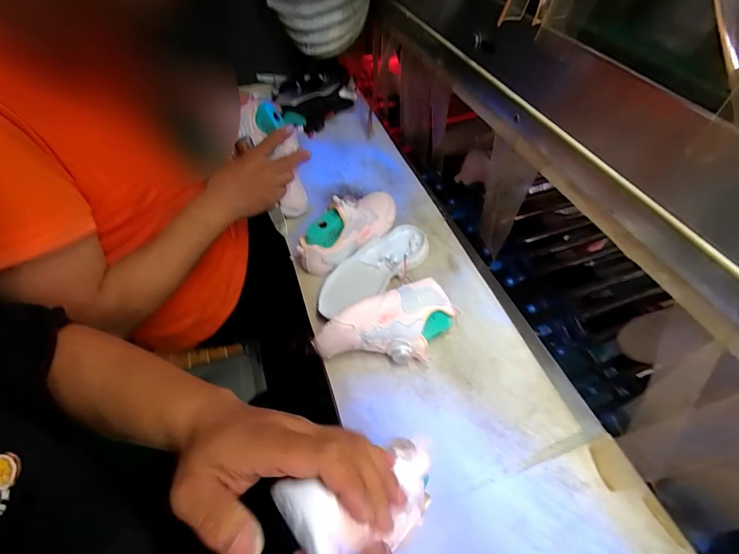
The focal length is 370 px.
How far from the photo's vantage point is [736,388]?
0.969 ft

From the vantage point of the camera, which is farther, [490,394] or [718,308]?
[490,394]

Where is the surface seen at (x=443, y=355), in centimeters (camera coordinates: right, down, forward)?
(9.9, 10.6, 50.1)

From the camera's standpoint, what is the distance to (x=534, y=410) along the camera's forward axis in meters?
0.452

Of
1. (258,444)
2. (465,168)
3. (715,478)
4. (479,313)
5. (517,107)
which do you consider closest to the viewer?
(258,444)

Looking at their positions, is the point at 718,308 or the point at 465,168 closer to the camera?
the point at 718,308

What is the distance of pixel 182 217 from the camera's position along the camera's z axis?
1.639 feet

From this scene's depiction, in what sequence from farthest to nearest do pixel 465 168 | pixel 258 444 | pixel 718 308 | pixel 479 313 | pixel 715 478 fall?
pixel 465 168 → pixel 479 313 → pixel 715 478 → pixel 718 308 → pixel 258 444

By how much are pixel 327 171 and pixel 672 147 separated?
55.3 centimetres

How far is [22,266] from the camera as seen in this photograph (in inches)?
16.44

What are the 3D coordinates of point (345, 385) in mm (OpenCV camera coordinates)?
(-30, 137, 475)

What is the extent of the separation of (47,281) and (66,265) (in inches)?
1.01

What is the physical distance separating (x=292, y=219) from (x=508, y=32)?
434mm

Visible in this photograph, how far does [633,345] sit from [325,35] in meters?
0.803

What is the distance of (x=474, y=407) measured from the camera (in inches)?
17.85

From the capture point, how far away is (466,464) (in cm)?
41.8

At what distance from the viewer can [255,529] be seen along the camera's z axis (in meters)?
0.217

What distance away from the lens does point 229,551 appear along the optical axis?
20.9 centimetres

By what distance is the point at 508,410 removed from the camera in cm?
45.1

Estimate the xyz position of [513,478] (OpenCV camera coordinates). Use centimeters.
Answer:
(15.6, 21.9, 40.6)

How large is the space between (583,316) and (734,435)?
0.295m

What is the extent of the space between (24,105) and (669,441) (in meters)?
0.782

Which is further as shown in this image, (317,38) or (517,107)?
(317,38)
